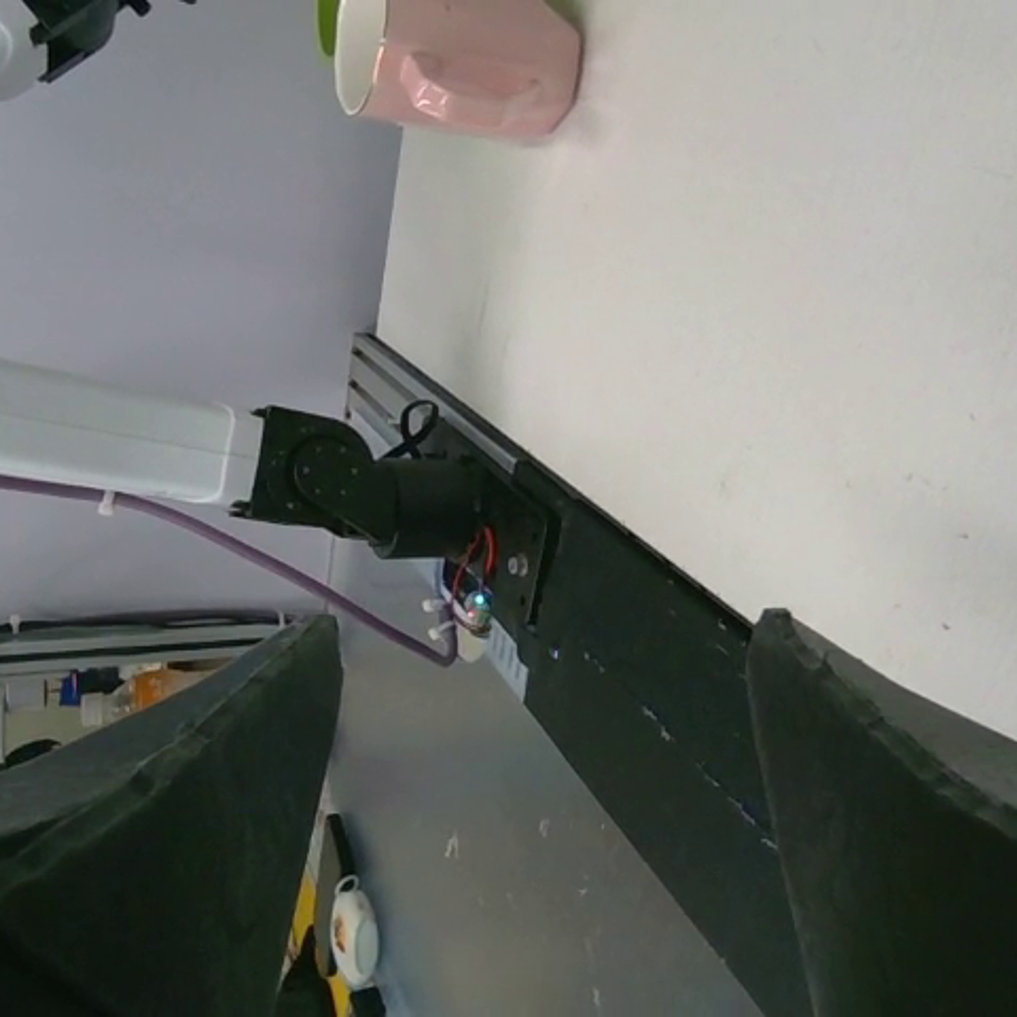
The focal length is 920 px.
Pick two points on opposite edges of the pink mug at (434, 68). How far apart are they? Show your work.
Actual span: about 12.8 cm
Opposite edges: (335, 68), (579, 68)
Apparent span = 579 - 335 = 244 px
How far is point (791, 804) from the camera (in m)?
0.12
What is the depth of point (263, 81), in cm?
71.0
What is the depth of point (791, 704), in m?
0.12
